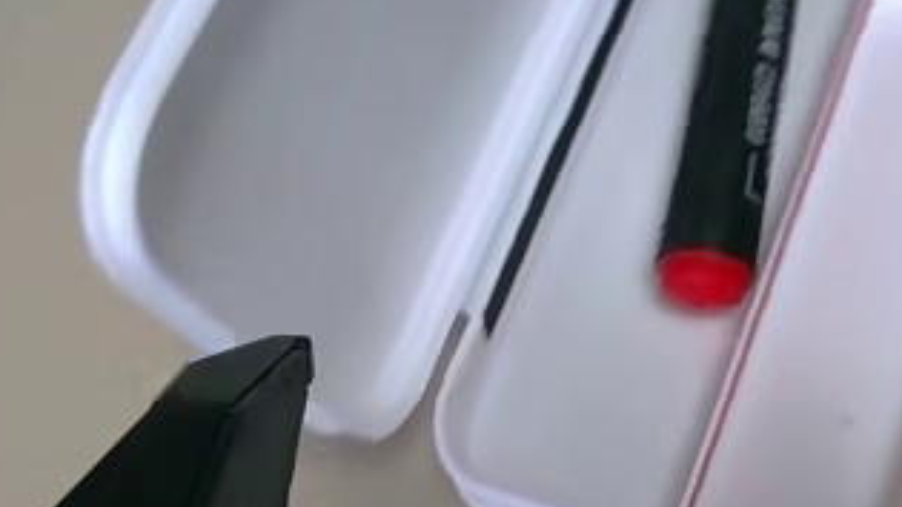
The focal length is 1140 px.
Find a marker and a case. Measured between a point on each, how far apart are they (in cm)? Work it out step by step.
Marker: at (723, 176), depth: about 20.8 cm
Case: at (388, 127), depth: about 18.6 cm
Gap in the image plane: about 5.8 cm
Depth gap = 20.8 - 18.6 = 2.2 cm
Distance = sqrt(gap in the image plane^2 + depth gap^2) = sqrt(5.8^2 + 2.2^2) = 6.2 cm
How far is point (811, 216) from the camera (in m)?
0.215
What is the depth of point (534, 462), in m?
0.205
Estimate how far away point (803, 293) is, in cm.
21.0
